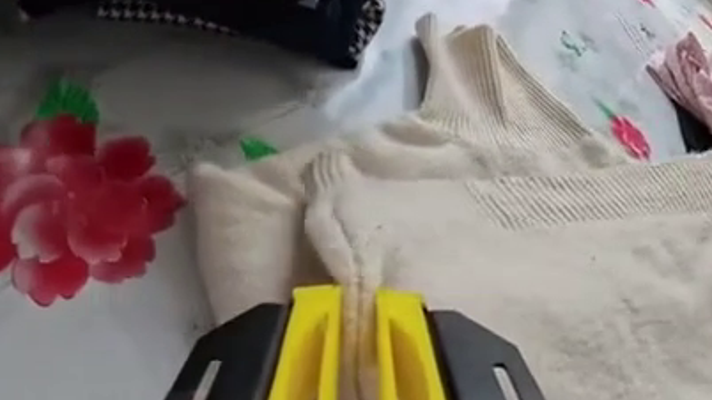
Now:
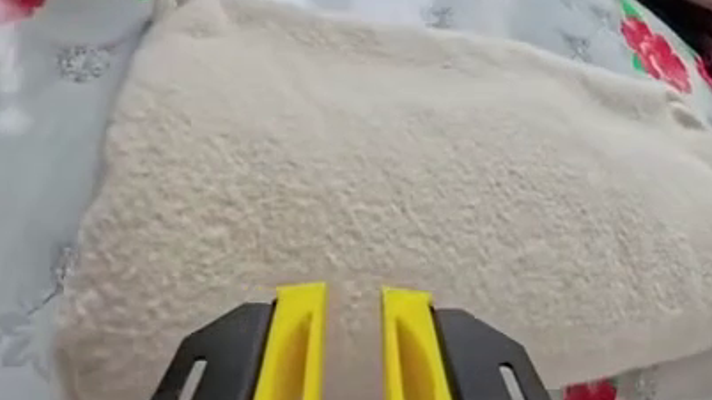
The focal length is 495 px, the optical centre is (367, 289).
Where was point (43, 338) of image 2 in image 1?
out of view
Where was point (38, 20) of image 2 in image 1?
[152, 281]
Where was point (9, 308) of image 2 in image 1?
out of view
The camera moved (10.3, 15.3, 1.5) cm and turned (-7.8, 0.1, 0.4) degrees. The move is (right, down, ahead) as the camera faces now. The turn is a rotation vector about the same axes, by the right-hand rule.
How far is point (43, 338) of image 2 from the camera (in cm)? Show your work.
In image 1: out of view, so can't triangulate
Estimated depth ≈ 23.8 cm
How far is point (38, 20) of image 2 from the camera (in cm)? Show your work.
In image 1: (152, 281)
Lens distortion: too large to triangulate
Estimated depth ≈ 28.7 cm
